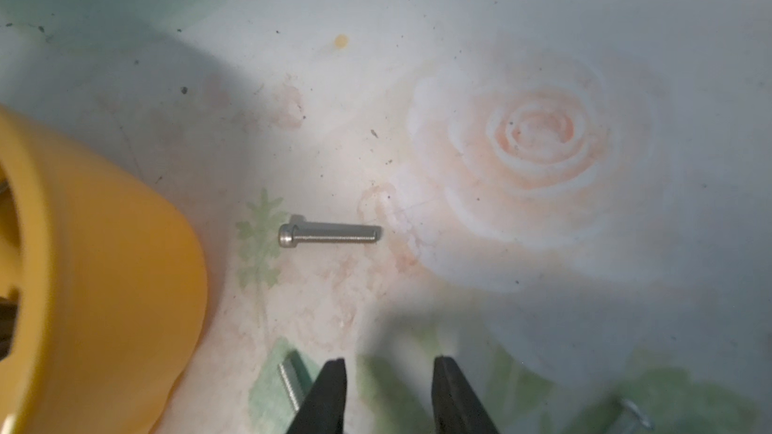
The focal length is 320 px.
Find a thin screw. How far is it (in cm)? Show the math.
Pixel: (296, 234)
Endpoints: (278, 236), (380, 229)
Span in the image = √((380 − 278)² + (236 − 229)²) = 102 px
Actual span ≈ 4.0 cm
Distance = focal length × actual span ÷ span in the image = 320 × 4.0 ÷ 102 = 12.5 cm
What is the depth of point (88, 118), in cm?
14.9
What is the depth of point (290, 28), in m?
0.143
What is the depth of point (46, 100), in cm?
15.5
